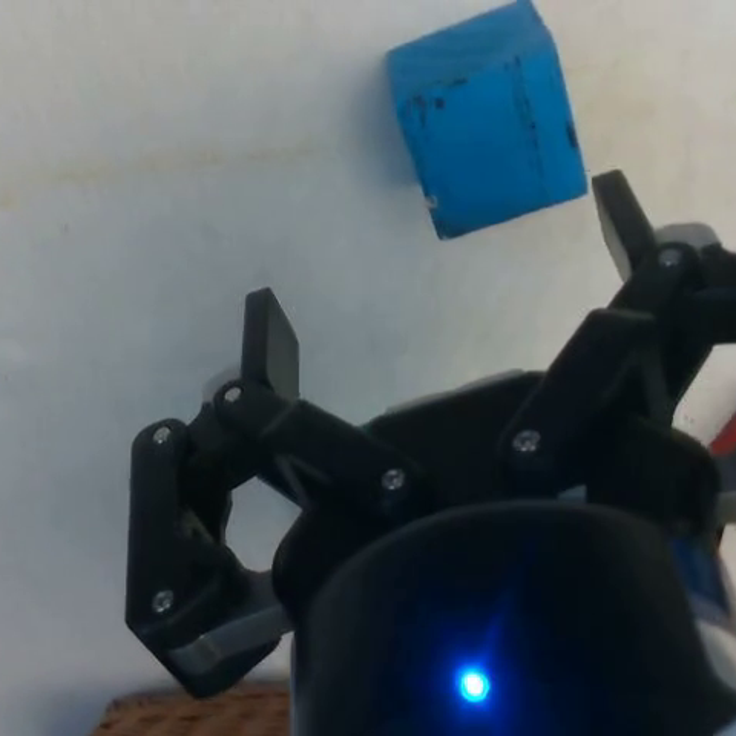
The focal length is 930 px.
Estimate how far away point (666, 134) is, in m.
0.333
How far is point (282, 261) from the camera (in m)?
0.364
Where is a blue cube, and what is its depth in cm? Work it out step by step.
Pixel: (485, 117)
Opposite edges: (407, 145), (567, 92)
Size in pixels = √((567 − 407)² + (145 − 92)²) = 169 px
Real size ≈ 4.8 cm
Distance from the camera = focal length × real size / size in pixels = 930 × 4.8 / 169 = 26.4 cm
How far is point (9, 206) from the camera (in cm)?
35.4
